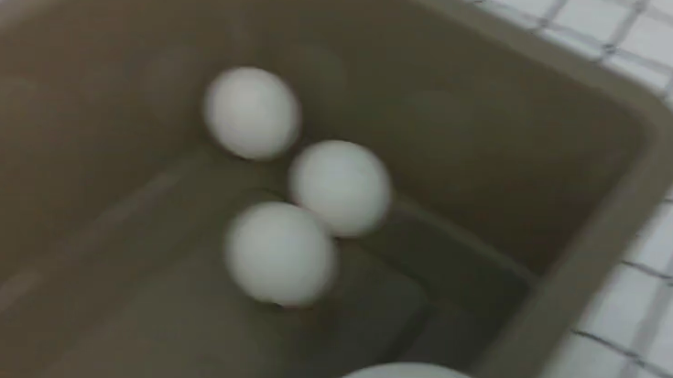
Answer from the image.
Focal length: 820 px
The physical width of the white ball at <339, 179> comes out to four centimetres.
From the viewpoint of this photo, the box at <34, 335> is thirty-two centimetres away.
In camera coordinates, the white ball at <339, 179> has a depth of thirty-three centimetres.
